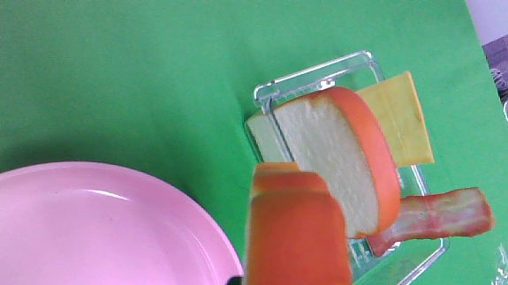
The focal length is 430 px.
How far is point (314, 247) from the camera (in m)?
0.077
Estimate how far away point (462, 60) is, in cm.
55.5
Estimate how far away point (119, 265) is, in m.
0.282
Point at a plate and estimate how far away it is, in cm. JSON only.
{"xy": [115, 264], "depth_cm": 28.0}
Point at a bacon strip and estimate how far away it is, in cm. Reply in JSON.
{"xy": [458, 212], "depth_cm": 38.9}
